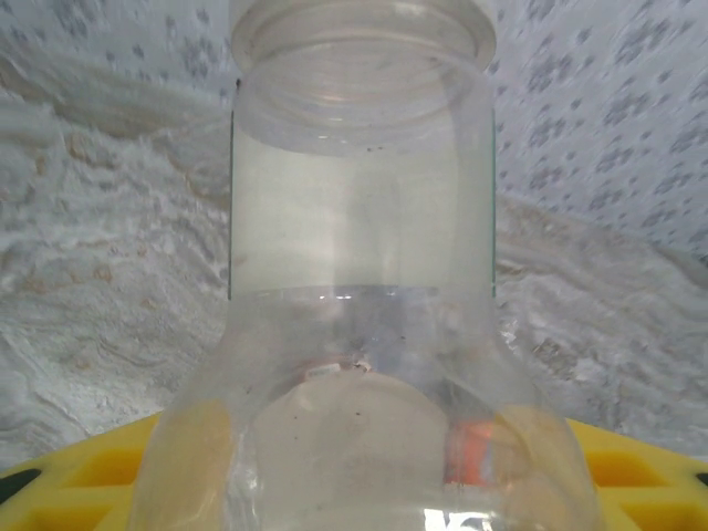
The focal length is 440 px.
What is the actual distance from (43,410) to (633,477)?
1.131ft

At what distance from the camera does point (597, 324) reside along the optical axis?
0.55 metres

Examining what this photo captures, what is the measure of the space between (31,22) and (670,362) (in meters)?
0.84

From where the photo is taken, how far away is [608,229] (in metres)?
0.67

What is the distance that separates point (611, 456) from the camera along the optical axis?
67 mm

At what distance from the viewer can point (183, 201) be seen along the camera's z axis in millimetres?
402

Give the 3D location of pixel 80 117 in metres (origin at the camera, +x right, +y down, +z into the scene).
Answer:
(-0.260, -0.138, 0.400)

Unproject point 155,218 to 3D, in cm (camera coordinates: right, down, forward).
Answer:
(-18.1, -4.2, 38.4)

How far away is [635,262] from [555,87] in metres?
0.33

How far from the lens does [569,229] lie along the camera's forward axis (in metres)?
0.62

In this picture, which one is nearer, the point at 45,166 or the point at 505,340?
the point at 45,166

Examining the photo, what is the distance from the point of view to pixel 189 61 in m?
0.45

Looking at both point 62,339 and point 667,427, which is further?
point 667,427

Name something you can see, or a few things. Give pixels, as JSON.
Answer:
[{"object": "clear bottle", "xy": [360, 221]}]

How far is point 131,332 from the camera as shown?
33.2 centimetres

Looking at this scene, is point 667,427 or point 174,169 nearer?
point 174,169

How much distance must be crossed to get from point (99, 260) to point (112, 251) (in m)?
0.01

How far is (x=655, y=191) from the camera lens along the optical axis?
2.048 feet
